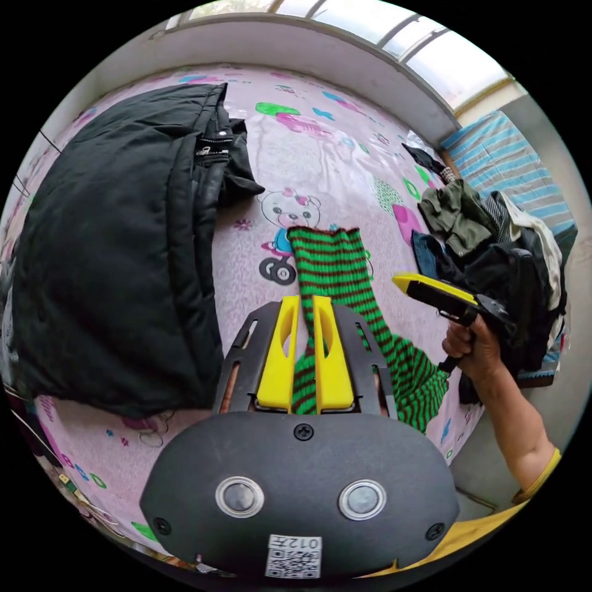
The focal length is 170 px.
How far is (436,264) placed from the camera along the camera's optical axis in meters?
0.391

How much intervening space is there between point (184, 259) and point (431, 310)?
1.642 feet

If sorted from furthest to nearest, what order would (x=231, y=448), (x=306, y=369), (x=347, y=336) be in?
(x=306, y=369) → (x=347, y=336) → (x=231, y=448)

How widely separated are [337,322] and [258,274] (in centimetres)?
16.7

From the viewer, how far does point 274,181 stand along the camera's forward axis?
0.275 m

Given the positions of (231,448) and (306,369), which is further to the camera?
(306,369)

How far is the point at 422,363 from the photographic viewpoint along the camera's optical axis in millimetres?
296

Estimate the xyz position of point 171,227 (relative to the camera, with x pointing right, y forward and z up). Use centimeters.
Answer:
(-11.6, 12.5, 6.7)

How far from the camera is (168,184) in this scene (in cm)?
12.4

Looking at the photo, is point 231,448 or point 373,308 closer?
point 231,448

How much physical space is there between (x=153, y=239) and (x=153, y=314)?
0.216ft

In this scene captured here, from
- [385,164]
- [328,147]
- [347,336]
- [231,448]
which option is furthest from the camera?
[385,164]

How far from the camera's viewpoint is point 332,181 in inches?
12.79

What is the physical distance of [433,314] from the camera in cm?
36.9

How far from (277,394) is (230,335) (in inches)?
6.65

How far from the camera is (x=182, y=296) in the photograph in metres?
0.130

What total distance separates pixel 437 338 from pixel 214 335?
0.493m

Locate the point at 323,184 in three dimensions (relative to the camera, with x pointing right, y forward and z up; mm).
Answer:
(50, 315, 243)

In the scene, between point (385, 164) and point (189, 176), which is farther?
point (385, 164)

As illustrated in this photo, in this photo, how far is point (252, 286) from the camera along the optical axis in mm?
232

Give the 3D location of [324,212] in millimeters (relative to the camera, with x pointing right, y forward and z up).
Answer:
(46, 299, 164)

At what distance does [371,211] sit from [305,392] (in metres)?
0.388

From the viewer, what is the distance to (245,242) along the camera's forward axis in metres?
0.239
